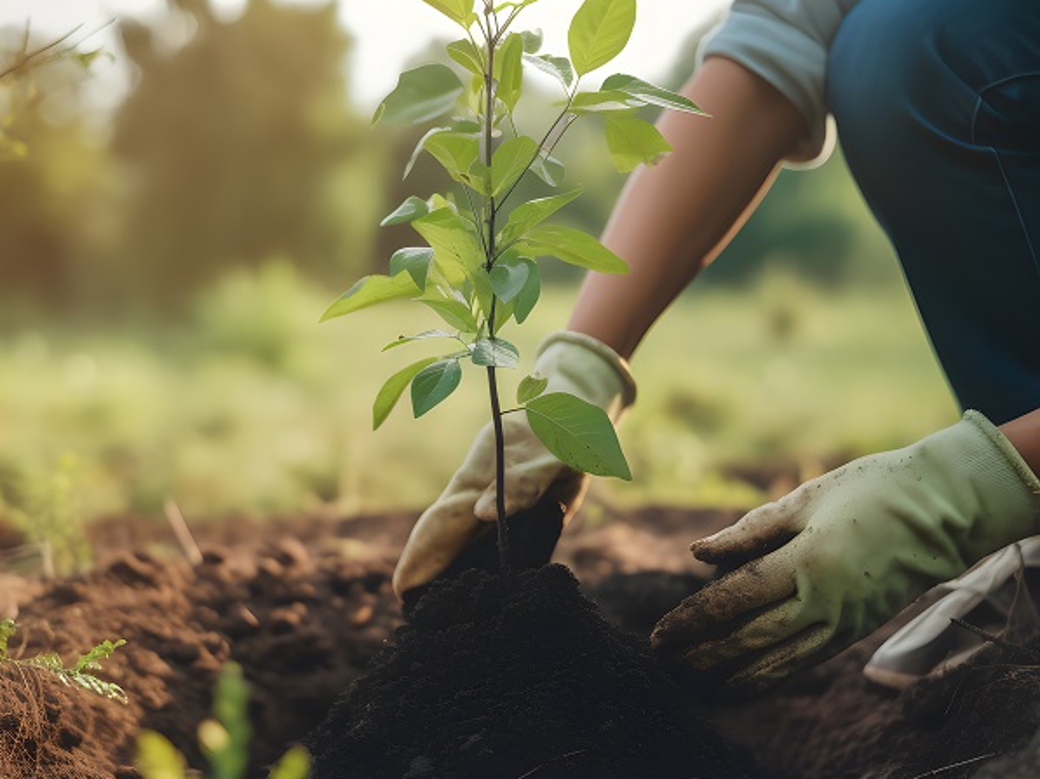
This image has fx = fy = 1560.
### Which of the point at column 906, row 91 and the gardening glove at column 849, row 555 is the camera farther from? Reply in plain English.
When the point at column 906, row 91 and the gardening glove at column 849, row 555 are compared by camera distance, the farther is the point at column 906, row 91.

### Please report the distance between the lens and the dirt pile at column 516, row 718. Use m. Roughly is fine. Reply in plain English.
The estimated depth of the dirt pile at column 516, row 718 from the camera is 0.82 m.

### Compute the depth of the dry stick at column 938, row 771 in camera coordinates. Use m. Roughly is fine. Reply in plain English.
The z-distance from the camera to the dry stick at column 938, row 771 is 0.80 m.

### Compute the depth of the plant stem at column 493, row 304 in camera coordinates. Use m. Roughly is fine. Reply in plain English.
The plant stem at column 493, row 304 sits 0.79 m from the camera.

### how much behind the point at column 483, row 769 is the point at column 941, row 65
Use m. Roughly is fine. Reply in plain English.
The depth of the point at column 941, row 65 exceeds that of the point at column 483, row 769 by 0.15 m.

